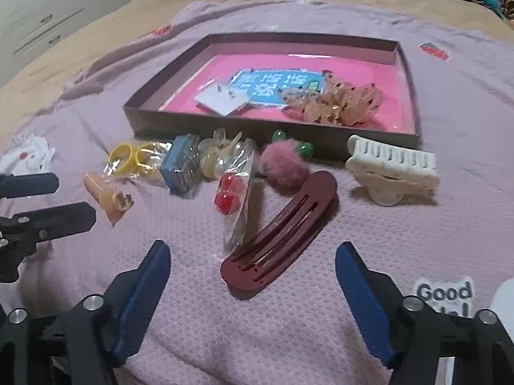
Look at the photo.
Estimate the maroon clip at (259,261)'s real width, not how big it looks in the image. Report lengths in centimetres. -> 3.1 centimetres
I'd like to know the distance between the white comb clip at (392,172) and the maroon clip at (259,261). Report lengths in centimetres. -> 11.5 centimetres
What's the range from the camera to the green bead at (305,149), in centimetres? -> 21.6 centimetres
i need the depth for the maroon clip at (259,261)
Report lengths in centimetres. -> 18.3 centimetres
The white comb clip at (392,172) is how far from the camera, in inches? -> 7.5 inches
